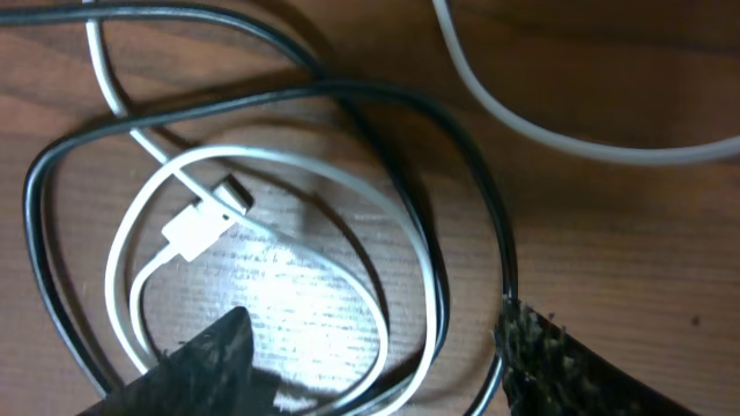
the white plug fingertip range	6.9 centimetres
